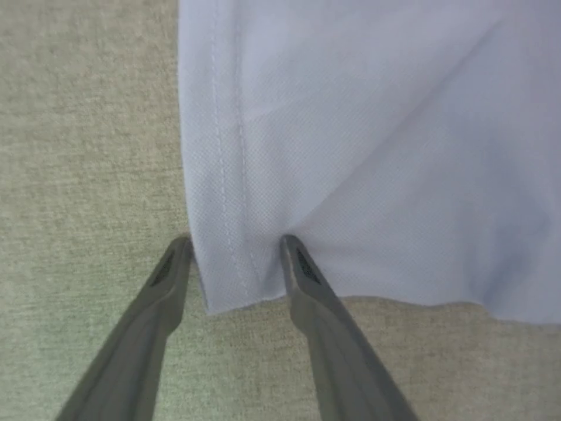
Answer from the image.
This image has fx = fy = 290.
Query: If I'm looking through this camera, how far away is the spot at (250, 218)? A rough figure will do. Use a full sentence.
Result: The camera sees the spot at (250, 218) at a depth of 0.09 m.
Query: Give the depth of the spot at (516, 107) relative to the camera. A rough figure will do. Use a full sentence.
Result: Along the camera's viewing axis, the spot at (516, 107) is 0.10 m out.
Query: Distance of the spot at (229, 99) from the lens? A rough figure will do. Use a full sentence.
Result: From the lens, the spot at (229, 99) is about 0.08 m away.
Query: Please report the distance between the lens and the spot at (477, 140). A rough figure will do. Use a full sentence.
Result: The spot at (477, 140) lies at roughly 0.10 m from the camera.
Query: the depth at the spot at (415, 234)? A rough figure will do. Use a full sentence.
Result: Seen from the camera, the spot at (415, 234) lies at a depth of 0.10 m.
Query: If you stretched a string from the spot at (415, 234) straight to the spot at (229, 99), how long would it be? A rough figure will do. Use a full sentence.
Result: Taking depth into account, the spot at (415, 234) and the spot at (229, 99) are 0.07 m apart.
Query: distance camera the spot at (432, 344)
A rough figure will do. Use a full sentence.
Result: The camera sees the spot at (432, 344) at a depth of 0.10 m.
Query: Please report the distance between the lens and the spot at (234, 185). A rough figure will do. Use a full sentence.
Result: As far as I can tell, the spot at (234, 185) is 0.09 m from the camera.
